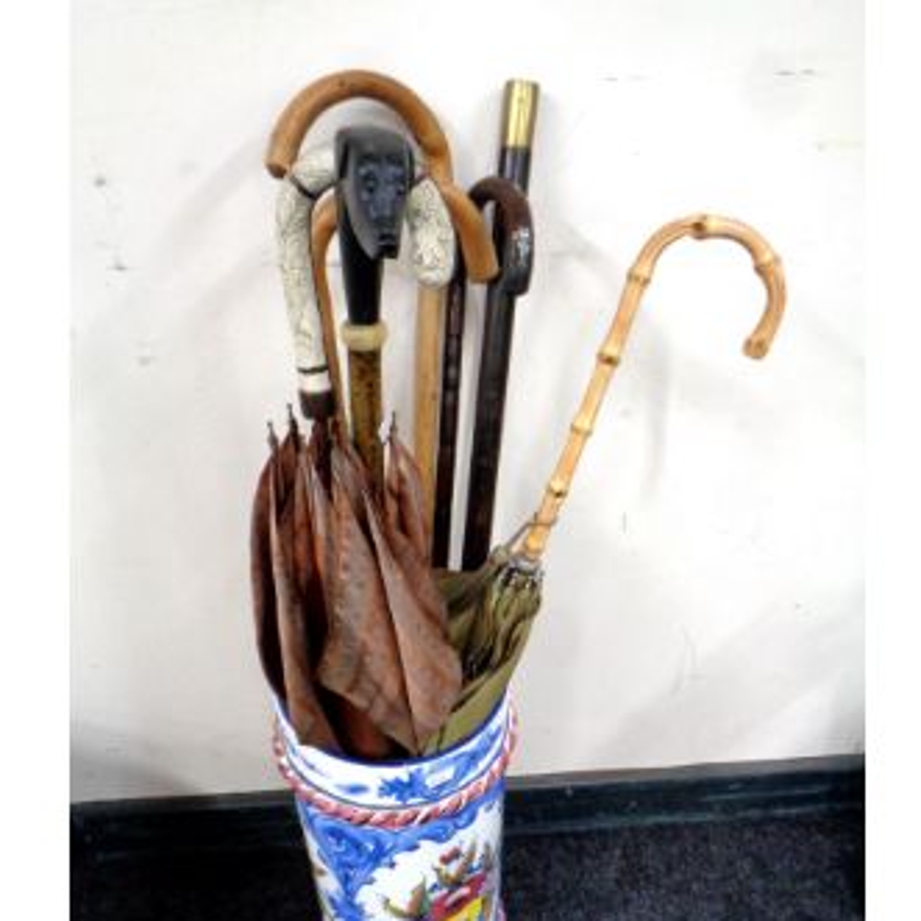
<question>For the log: distance between the ceramic umbrella stand at column 407, row 875 and the pale wooden stick at column 449, row 193? Round it.</question>
<answer>3 ft</answer>
<question>Quick one: is the pale wooden stick at column 449, row 193 under 1 ft wide?</question>
<answer>Yes</answer>
